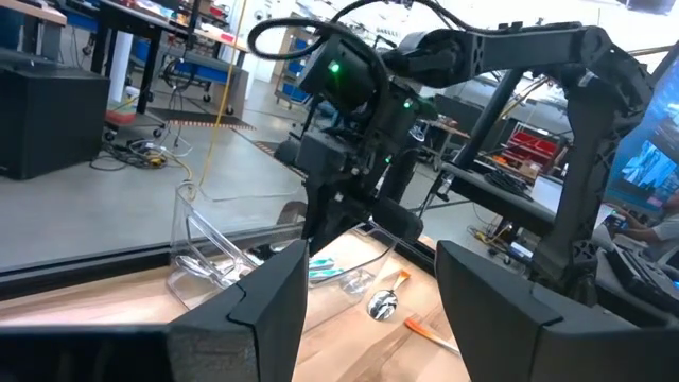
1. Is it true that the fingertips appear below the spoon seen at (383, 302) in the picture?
no
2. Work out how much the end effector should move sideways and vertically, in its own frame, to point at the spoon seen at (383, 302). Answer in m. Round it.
0.05 meters right, 0.25 meters down
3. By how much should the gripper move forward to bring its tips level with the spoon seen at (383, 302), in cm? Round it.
30 centimeters
